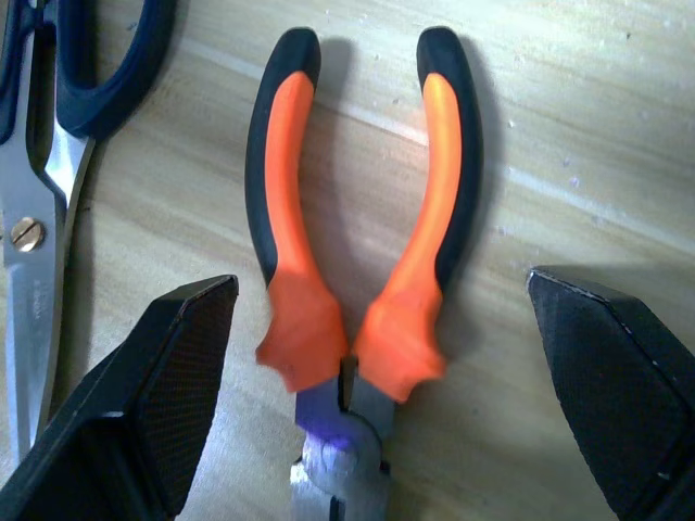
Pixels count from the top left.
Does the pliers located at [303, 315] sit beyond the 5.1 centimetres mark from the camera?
Yes
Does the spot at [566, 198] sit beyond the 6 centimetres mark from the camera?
Yes
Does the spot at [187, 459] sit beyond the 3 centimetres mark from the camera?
Yes
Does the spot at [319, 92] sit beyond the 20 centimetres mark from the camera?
No
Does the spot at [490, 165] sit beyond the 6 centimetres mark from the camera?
Yes
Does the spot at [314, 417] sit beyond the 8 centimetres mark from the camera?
Yes
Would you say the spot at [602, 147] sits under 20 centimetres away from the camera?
Yes
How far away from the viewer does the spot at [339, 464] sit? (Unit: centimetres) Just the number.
9.4
